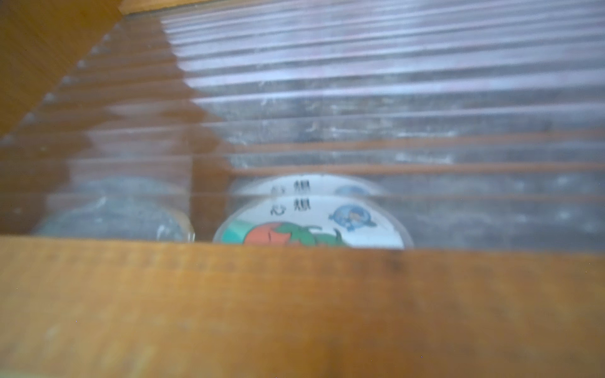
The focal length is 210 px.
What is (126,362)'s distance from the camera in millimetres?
58

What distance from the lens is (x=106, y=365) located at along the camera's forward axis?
0.061m

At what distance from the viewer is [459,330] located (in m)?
0.053
